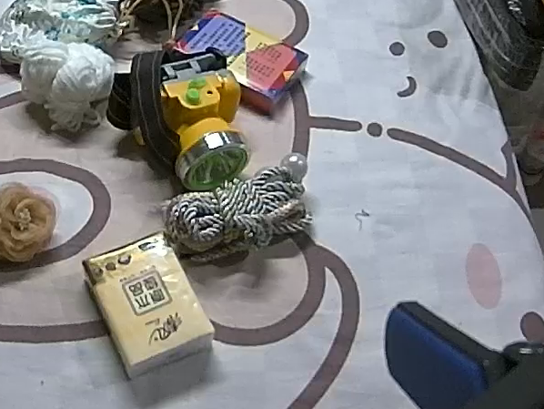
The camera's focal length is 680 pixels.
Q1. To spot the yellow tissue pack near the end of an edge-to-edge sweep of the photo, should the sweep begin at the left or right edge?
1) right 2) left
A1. 1) right

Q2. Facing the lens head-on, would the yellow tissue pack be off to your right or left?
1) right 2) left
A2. 1) right

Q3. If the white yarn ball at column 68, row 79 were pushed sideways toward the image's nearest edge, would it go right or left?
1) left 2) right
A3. 1) left

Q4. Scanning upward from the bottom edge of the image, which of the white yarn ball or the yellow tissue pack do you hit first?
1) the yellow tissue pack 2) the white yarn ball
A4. 1) the yellow tissue pack

